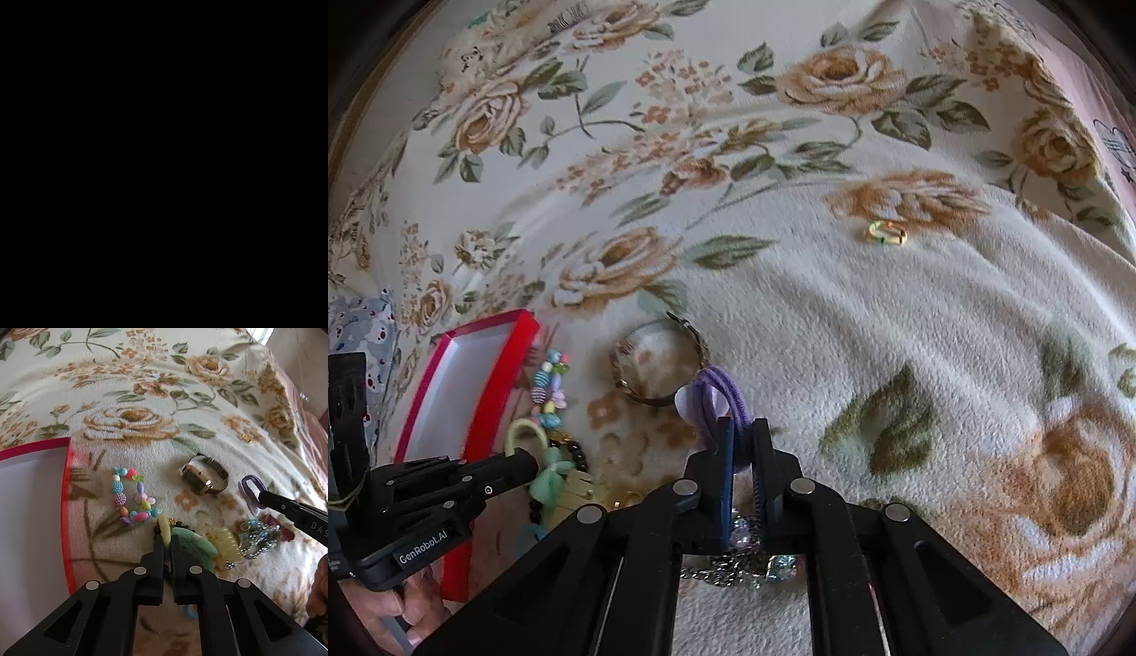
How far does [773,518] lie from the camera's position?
2.64 inches

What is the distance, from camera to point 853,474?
0.393 ft

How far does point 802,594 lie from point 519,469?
162 mm

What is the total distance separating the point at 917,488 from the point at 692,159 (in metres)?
0.412

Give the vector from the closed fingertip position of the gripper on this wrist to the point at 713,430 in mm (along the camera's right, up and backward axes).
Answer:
(-12, -1, -4)

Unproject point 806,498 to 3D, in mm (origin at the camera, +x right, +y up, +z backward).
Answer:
(17, -38, -70)

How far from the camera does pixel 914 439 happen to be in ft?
0.391

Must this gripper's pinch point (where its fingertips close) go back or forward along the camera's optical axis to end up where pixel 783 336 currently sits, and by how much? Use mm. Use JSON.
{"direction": "forward", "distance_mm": 41}

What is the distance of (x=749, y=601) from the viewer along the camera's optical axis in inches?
3.83

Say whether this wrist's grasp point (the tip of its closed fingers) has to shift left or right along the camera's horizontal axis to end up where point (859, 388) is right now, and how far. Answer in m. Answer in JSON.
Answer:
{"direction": "right", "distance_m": 0.057}

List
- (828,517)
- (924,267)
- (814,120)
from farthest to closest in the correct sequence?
(814,120), (924,267), (828,517)

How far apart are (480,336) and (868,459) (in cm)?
41.6

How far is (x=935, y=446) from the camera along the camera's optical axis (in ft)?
0.373

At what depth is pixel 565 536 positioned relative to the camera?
52 mm

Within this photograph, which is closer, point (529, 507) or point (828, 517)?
point (828, 517)

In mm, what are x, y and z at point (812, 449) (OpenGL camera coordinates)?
(33, -47, -132)

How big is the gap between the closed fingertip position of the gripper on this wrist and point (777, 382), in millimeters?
38

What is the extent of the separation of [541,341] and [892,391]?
0.283 metres

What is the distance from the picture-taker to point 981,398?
0.379ft

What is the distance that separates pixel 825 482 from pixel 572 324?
228 millimetres

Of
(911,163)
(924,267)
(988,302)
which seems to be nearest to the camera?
(988,302)

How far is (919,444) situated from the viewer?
11.7cm

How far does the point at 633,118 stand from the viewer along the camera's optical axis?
0.349m

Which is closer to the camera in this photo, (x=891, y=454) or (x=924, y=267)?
(x=891, y=454)

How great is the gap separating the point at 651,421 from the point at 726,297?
9.1 cm

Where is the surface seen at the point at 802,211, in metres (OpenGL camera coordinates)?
(0.054, 0.112, -0.239)

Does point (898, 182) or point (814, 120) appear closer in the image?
point (898, 182)
